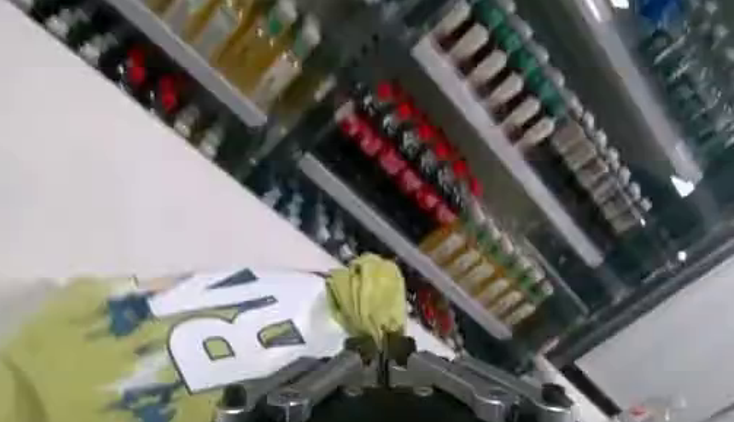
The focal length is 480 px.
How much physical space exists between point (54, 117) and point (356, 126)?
780 mm

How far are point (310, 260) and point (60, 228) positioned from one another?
30.5 cm

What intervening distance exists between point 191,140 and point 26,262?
0.861m

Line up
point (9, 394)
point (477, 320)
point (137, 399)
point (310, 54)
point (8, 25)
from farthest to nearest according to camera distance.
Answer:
point (477, 320)
point (310, 54)
point (8, 25)
point (137, 399)
point (9, 394)

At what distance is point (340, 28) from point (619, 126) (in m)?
0.960

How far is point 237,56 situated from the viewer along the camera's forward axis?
39.79 inches

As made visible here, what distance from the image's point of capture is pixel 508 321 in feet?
4.891

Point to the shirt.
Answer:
(368, 292)

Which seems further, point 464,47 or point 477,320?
point 477,320

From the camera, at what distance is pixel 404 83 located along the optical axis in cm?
136.0

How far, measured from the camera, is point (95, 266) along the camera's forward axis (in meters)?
0.310

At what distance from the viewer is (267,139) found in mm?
1008

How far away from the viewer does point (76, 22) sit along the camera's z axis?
98.6 centimetres

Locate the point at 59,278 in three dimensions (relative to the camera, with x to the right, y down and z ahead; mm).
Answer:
(-186, 41, 282)

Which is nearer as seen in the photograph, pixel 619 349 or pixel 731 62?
pixel 731 62

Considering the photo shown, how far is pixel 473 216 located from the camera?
1.296m

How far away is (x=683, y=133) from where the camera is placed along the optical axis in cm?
136.1

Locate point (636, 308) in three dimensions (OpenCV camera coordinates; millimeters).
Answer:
(1377, 501, 2479)
